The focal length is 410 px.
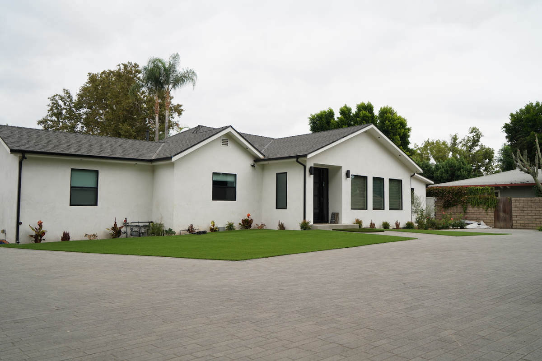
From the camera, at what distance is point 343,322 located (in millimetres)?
4758

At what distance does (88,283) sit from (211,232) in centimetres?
1146

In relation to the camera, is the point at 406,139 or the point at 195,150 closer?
the point at 195,150

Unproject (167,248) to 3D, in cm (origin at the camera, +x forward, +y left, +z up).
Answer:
(1216, 307, -203)

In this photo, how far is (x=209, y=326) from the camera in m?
4.56

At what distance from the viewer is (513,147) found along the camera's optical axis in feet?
137

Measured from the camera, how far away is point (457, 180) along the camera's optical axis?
39.2 m

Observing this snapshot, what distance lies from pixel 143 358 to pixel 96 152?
15228 mm

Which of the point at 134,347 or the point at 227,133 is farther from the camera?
the point at 227,133

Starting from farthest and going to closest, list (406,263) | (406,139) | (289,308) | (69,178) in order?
(406,139), (69,178), (406,263), (289,308)

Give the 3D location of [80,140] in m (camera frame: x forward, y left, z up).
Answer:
(18.08, 8.41, 1.79)

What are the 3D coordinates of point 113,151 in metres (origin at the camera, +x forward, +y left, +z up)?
(18.14, 6.98, 1.29)

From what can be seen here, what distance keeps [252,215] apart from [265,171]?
2.36 m

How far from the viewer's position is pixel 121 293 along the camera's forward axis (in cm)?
631

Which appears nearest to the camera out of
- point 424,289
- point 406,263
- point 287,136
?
point 424,289

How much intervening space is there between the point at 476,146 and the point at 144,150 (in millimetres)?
54498

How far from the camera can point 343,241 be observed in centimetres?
1388

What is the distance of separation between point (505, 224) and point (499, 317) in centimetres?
2225

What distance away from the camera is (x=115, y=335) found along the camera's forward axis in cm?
424

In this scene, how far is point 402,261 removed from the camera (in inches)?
382

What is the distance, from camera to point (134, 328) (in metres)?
4.50

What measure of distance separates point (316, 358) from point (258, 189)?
1702 centimetres

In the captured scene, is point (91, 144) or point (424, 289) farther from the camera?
point (91, 144)
